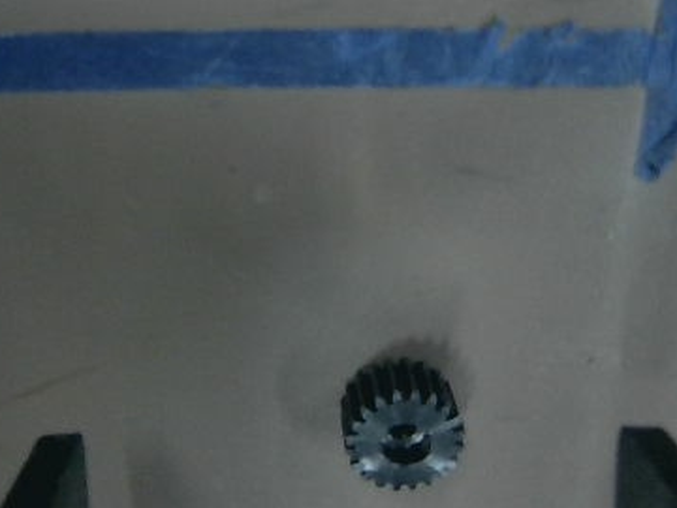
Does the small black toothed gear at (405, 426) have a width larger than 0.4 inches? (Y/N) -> Y.
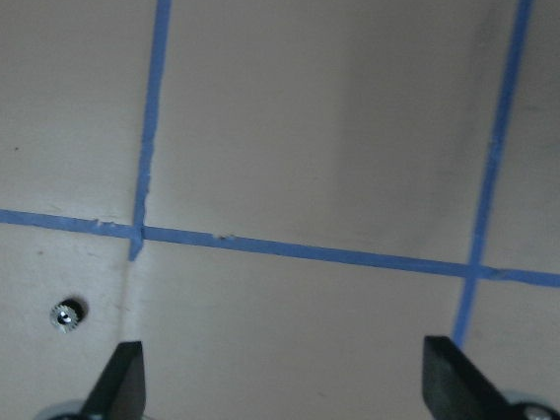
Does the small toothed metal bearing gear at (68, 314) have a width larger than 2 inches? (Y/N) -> N.
